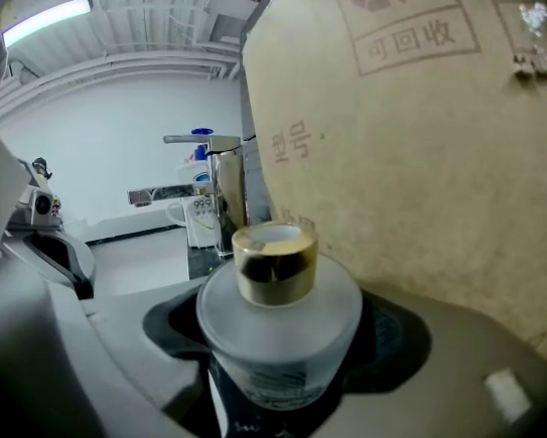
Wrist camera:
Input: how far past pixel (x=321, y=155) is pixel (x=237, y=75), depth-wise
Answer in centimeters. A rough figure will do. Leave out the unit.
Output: 166
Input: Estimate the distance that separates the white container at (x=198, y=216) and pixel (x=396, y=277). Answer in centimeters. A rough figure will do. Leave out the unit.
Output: 26
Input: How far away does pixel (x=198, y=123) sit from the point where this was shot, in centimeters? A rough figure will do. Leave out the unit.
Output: 182
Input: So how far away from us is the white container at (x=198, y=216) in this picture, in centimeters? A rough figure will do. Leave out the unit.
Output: 24
